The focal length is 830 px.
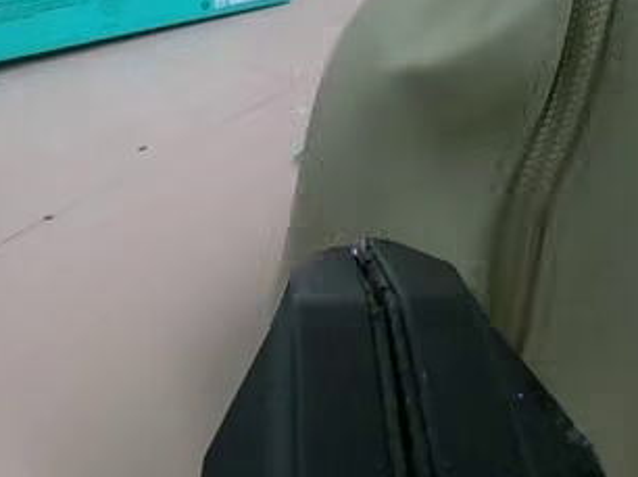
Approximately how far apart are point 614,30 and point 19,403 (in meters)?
0.217

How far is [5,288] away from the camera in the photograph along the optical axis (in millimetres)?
311

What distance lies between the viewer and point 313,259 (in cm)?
8.9

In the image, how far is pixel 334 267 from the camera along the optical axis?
0.085 metres

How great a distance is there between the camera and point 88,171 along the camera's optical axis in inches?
15.12

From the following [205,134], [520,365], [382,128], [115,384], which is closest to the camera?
[520,365]

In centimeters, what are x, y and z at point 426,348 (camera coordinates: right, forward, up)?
(0.9, 7.1, -0.9)

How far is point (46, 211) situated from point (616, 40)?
0.289 meters

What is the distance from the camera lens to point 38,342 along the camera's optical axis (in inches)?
11.26

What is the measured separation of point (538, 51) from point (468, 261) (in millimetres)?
32

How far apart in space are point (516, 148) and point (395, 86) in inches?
0.79

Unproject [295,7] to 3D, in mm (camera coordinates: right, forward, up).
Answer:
(-17, 578, 163)

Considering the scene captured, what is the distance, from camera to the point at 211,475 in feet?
0.212

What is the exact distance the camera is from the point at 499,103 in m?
0.117

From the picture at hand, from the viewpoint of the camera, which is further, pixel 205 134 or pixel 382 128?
pixel 205 134

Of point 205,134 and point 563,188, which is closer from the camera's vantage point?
point 563,188

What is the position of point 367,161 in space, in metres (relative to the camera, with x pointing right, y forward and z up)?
(0.007, 0.120, 0.011)

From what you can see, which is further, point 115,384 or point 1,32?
point 1,32

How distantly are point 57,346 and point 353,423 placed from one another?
240 mm

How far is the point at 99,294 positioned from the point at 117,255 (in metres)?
0.025

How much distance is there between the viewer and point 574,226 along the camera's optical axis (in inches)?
4.72

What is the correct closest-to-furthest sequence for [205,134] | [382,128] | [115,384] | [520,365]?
[520,365], [382,128], [115,384], [205,134]

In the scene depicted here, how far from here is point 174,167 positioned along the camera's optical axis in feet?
1.274
